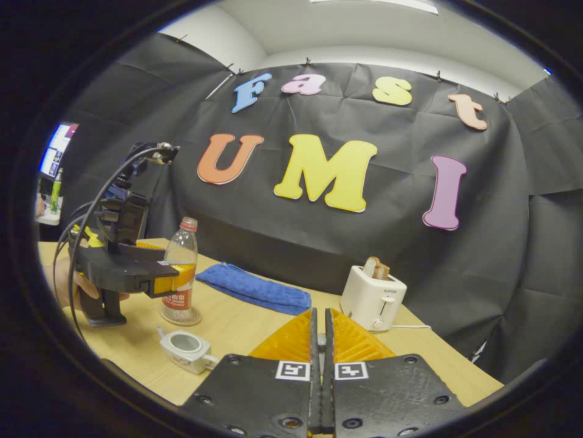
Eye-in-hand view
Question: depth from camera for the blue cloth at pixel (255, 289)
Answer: From the viewpoint of this photo, the blue cloth at pixel (255, 289) is 55.1 centimeters away.

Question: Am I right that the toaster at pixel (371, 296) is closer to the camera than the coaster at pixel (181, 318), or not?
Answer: no

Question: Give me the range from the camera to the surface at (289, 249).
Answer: In camera coordinates, the surface at (289, 249) has a depth of 70.7 centimeters.

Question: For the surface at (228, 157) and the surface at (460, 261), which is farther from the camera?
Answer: Comparing how far the surface at (228, 157) and the surface at (460, 261) are from the camera, the farther is the surface at (228, 157).

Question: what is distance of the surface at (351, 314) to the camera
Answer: The surface at (351, 314) is at a depth of 43.1 centimeters.

